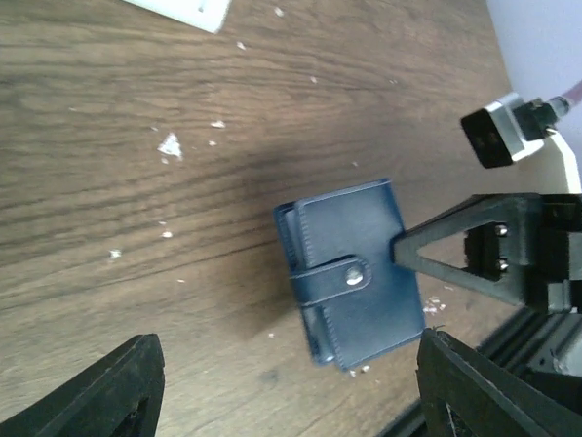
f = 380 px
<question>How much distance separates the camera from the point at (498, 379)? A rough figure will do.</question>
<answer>About 7 cm.</answer>
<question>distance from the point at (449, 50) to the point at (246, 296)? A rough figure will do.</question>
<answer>About 46 cm.</answer>
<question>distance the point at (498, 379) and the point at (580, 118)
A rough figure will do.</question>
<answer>About 72 cm.</answer>
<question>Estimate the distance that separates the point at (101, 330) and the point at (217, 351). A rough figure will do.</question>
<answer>About 7 cm.</answer>
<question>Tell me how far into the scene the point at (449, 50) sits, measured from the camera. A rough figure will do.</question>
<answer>About 52 cm.</answer>
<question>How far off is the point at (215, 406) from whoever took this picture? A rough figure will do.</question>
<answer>About 24 cm.</answer>
